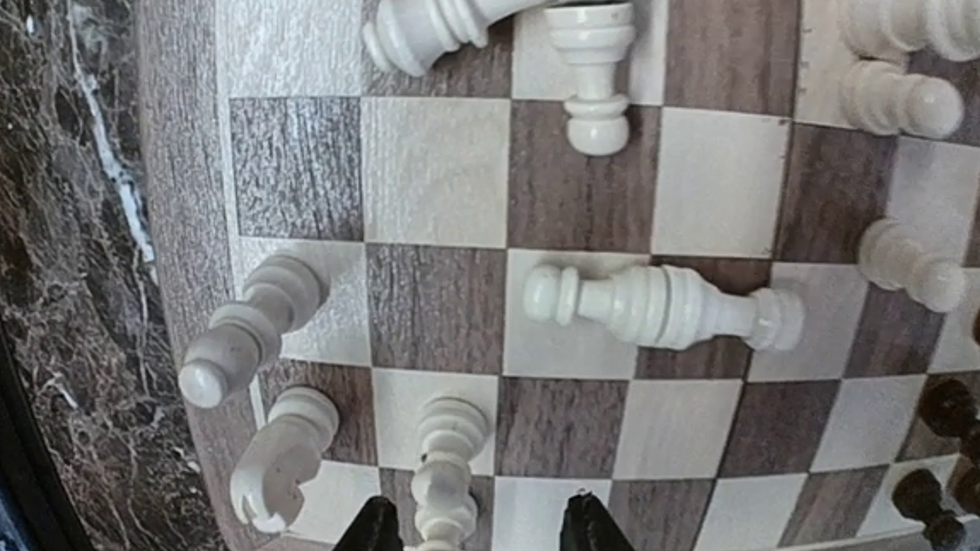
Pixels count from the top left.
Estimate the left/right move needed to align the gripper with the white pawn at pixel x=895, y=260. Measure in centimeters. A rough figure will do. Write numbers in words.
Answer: Nine centimetres right
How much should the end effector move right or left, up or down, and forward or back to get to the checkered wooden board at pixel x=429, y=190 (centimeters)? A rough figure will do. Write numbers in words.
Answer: One centimetre left, four centimetres up and five centimetres forward
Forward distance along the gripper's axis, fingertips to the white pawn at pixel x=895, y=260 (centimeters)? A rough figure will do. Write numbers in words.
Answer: Three centimetres
